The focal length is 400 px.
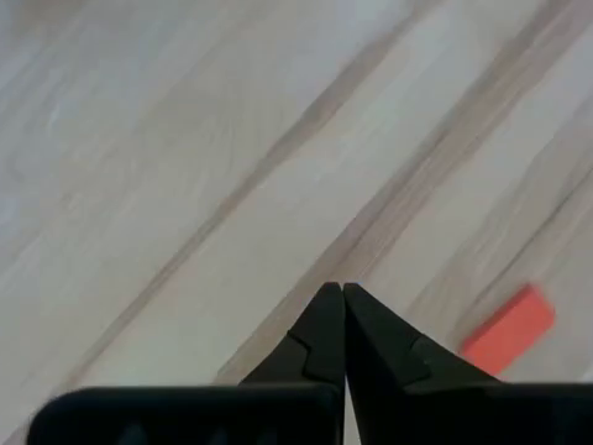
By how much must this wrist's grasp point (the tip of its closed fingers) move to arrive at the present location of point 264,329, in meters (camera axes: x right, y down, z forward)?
(-0.025, 0.026, 0.063)

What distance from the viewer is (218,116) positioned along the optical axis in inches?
6.63

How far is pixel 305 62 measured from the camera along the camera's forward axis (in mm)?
173

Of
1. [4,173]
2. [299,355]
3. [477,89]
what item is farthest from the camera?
[477,89]

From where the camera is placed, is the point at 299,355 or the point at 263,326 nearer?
the point at 299,355

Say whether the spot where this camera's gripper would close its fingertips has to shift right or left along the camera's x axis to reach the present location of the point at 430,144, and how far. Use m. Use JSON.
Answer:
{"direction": "right", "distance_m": 0.050}

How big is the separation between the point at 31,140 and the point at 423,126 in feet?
0.538

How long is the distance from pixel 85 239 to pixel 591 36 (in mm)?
248

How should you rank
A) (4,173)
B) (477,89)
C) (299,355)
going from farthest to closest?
(477,89) → (4,173) → (299,355)

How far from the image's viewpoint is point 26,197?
0.520 feet

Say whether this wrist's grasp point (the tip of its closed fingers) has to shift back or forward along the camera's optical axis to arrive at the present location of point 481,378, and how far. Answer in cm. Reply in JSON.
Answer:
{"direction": "back", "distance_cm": 5.1}

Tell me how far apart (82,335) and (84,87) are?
3.96 inches

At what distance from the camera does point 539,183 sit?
188 mm

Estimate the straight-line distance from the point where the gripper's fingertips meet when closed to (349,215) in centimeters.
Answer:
7.2

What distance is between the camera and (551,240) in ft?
0.620

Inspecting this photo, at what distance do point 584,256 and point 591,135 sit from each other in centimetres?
5.9

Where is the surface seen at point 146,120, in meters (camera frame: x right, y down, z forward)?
(-0.062, -0.042, 0.165)

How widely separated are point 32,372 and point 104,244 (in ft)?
0.194

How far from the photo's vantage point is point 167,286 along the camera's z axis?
6.54 inches

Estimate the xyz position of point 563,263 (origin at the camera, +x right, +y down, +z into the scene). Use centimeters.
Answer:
(12.9, 2.0, 19.0)

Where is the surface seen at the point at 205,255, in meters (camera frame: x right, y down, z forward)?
(-0.038, 0.014, 0.168)

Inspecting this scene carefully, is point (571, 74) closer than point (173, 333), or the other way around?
point (173, 333)

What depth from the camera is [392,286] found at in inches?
7.06

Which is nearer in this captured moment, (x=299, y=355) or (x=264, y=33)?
(x=299, y=355)

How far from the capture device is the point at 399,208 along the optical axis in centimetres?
17.9

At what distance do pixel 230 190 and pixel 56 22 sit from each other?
9.6 centimetres

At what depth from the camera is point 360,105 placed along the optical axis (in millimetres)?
176
